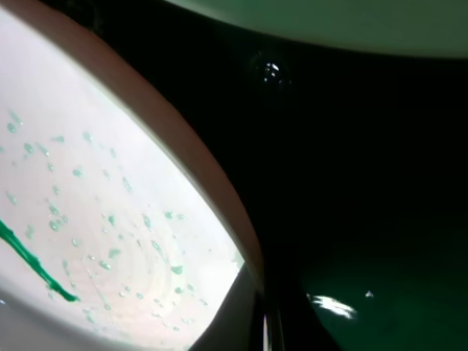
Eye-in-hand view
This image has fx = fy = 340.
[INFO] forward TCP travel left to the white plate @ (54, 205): 2.7 cm
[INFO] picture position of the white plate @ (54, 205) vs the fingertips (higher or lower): Higher
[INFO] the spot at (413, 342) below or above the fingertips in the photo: Below
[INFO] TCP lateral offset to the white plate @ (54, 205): Left by 7.1 cm
